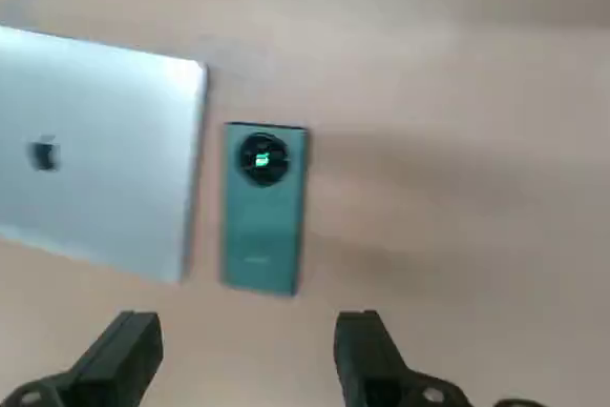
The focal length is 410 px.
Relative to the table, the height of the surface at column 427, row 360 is 0 millimetres.
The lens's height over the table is 344 millimetres.
